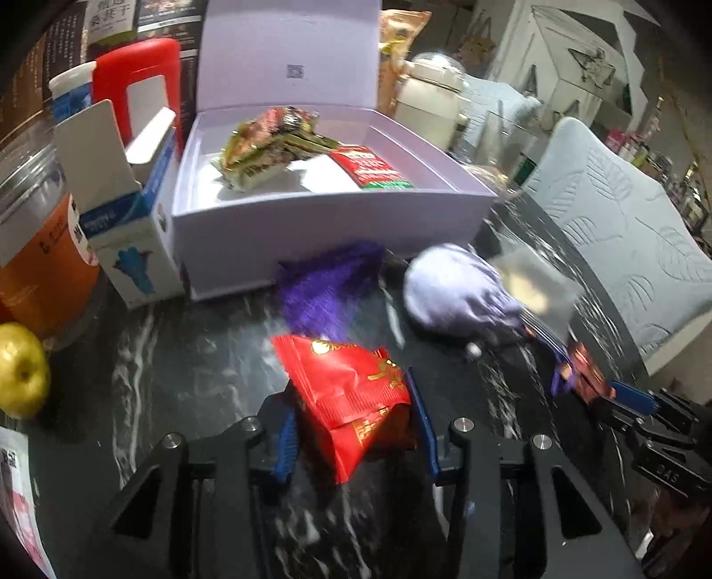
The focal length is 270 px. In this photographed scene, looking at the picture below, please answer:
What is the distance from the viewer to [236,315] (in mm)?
142

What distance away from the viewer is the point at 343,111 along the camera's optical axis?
0.282m

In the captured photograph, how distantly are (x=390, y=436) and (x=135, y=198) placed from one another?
0.490 ft

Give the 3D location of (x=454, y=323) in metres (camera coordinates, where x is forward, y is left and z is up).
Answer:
(0.147, -0.056, -0.012)

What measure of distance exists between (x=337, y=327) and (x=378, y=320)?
0.026 m

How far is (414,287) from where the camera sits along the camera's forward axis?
0.527ft

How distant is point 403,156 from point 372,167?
0.136ft

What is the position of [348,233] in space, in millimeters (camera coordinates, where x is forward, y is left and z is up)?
(154, 3, 39)

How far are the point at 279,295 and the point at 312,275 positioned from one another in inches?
0.90

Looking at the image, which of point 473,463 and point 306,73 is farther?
point 306,73

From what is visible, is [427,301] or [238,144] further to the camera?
[238,144]

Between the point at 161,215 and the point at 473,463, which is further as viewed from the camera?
the point at 161,215

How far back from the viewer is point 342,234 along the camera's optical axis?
0.153 m

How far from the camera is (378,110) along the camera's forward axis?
30.8 cm

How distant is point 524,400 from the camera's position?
0.142m

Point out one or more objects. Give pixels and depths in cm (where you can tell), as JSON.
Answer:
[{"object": "open lilac box", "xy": [329, 227], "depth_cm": 14.6}, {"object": "bright red snack packet", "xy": [352, 392], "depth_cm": 8.4}, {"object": "blue-white carton", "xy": [129, 227], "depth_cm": 9.3}, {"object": "red-green packet", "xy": [370, 169], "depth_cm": 25.9}, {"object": "orange jar", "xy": [40, 250]}, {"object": "red container", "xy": [136, 61]}]

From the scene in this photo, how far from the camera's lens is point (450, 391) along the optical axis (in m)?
0.139

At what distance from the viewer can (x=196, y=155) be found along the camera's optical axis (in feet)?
0.614
